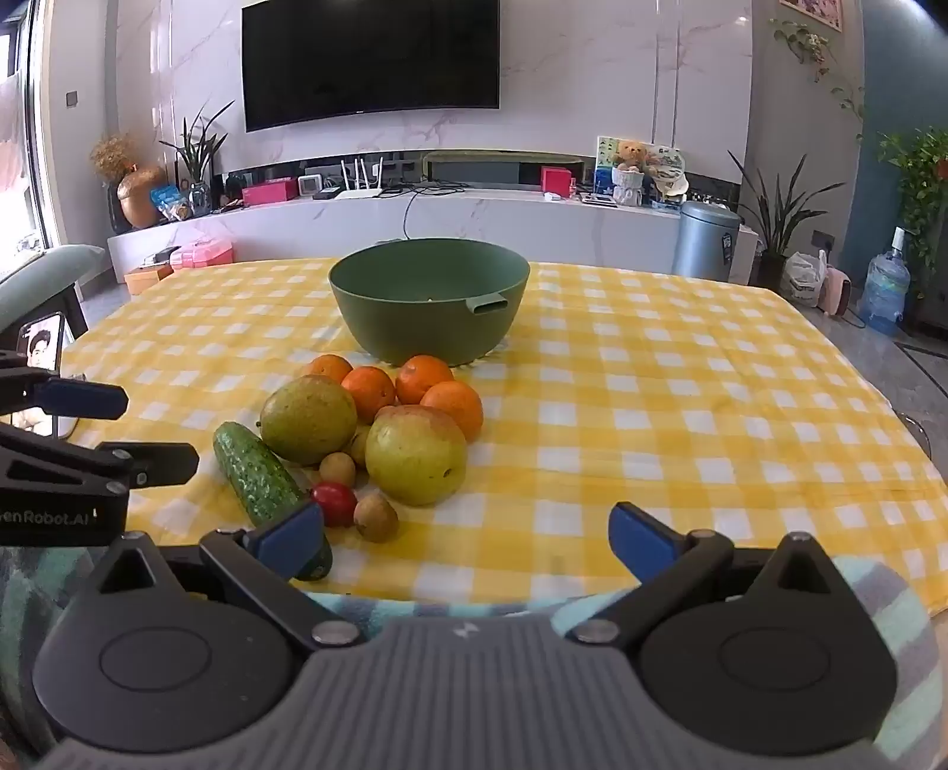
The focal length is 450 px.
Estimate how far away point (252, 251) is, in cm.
187.9
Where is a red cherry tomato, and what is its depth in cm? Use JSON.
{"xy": [337, 501], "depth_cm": 25.6}
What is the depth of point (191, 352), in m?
0.45
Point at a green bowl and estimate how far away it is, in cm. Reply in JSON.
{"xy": [429, 279], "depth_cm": 51.1}
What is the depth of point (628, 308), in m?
0.54
